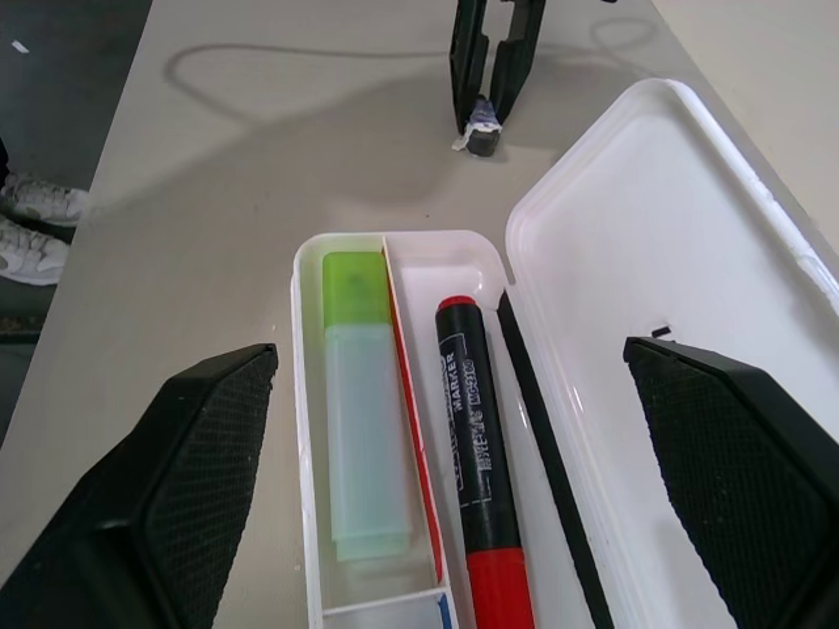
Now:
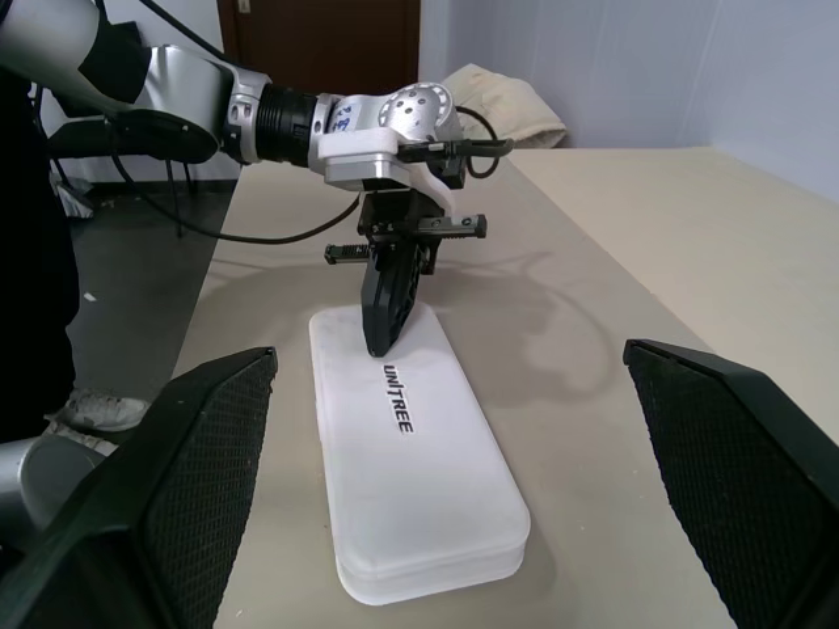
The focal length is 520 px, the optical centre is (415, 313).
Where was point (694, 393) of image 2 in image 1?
on the gripper
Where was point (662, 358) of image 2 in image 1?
on the gripper
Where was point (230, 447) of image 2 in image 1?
on the gripper
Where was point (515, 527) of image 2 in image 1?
out of view
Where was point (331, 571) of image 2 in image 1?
out of view
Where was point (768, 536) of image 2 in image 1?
on the gripper
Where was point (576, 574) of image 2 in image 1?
out of view
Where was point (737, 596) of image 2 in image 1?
on the gripper
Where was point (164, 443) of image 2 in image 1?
on the gripper
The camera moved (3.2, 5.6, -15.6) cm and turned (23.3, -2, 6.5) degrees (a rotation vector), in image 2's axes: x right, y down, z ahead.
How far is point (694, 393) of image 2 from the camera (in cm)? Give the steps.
In image 1: it moves with the camera, so can't triangulate
Depth by eye ≈ 7.9 cm
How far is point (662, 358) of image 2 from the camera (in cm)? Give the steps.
In image 1: it moves with the camera, so can't triangulate
Depth by eye ≈ 8.9 cm
